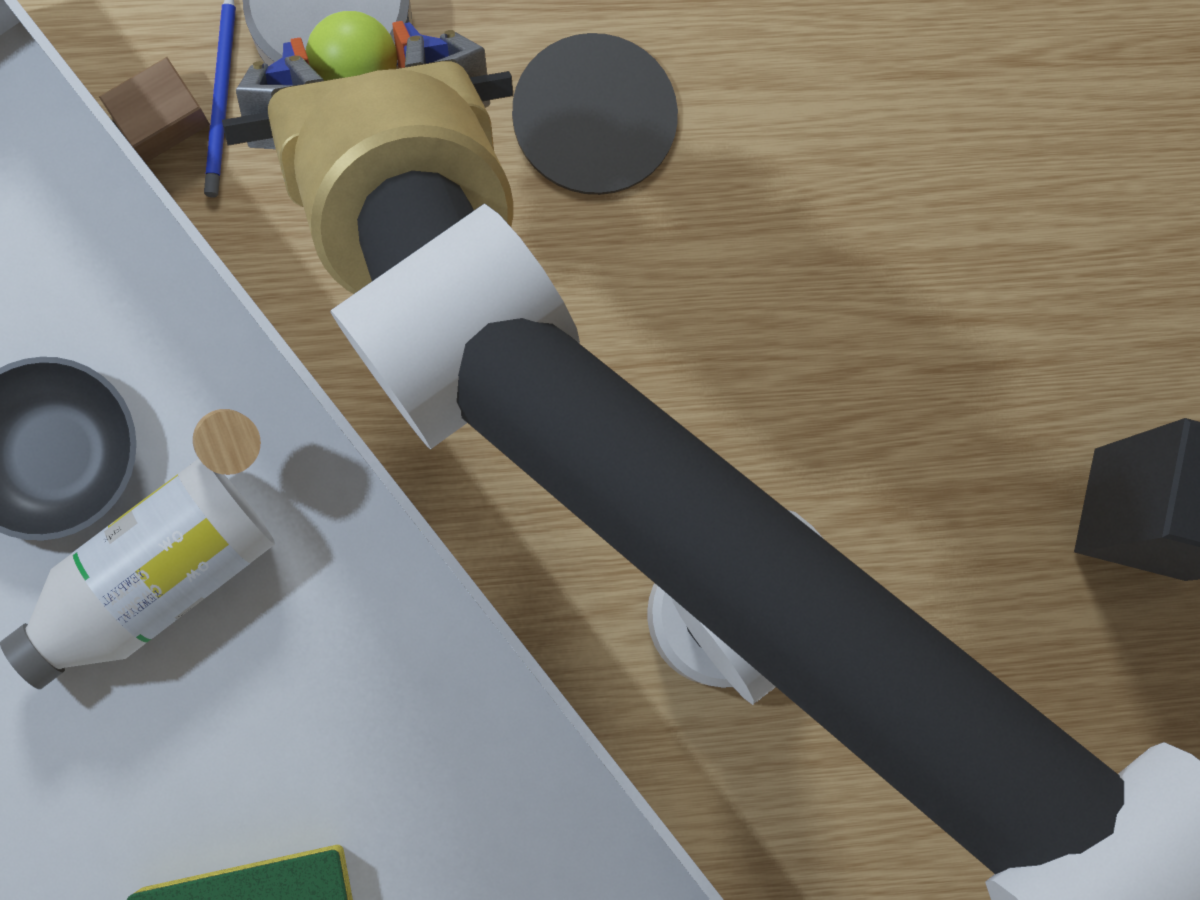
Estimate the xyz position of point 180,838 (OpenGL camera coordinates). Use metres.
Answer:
(-0.207, -0.191, -0.724)

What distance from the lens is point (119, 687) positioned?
731mm

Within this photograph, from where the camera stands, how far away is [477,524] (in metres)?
0.76

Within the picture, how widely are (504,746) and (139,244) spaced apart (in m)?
0.32

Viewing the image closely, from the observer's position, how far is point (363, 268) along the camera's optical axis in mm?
536

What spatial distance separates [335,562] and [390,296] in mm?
317

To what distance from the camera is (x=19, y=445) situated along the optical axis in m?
0.74

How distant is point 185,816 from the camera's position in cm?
72.5

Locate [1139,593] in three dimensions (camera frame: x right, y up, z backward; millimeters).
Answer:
(284, -76, -774)

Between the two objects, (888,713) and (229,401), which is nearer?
(888,713)

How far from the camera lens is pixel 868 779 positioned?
2.466ft

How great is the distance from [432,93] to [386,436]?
0.847 feet

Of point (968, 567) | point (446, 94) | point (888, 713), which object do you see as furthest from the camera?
point (968, 567)

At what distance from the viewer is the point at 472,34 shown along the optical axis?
792 millimetres

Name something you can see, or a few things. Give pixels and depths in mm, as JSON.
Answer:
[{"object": "pen", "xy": [220, 99], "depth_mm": 771}, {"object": "cylinder", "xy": [226, 441], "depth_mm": 680}]

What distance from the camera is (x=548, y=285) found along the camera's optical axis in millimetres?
457

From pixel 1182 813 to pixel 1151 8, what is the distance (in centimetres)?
58.2
